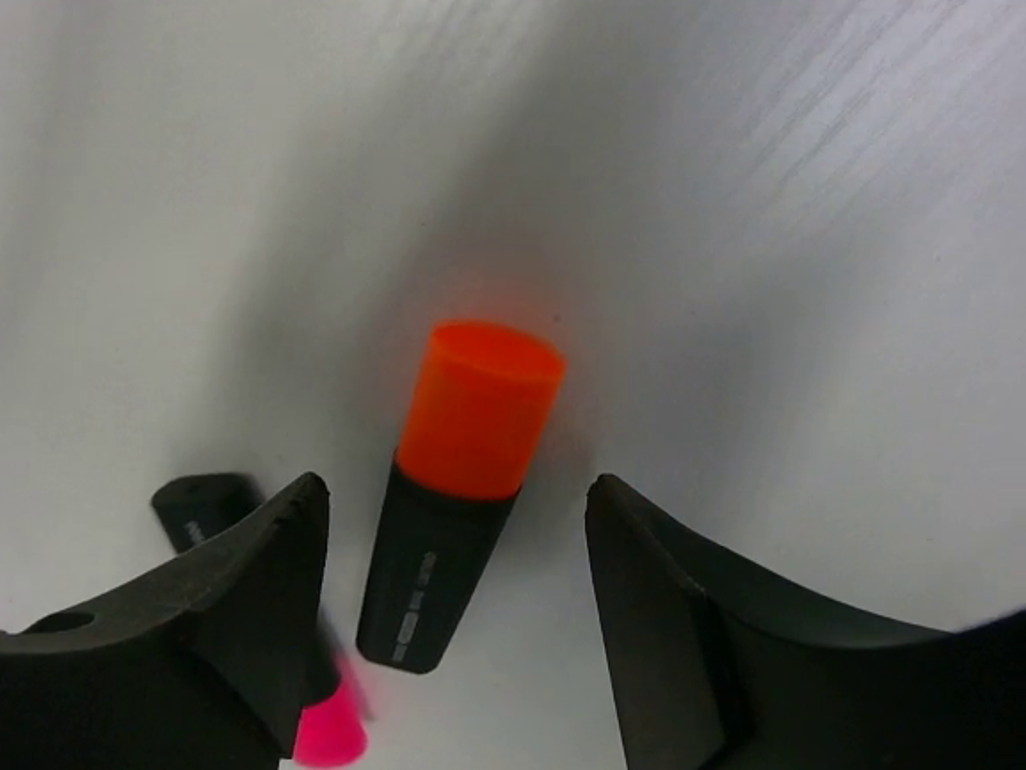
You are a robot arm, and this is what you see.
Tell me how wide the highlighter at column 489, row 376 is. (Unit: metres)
0.026 metres
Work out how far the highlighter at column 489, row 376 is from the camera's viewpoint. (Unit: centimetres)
12.2 centimetres
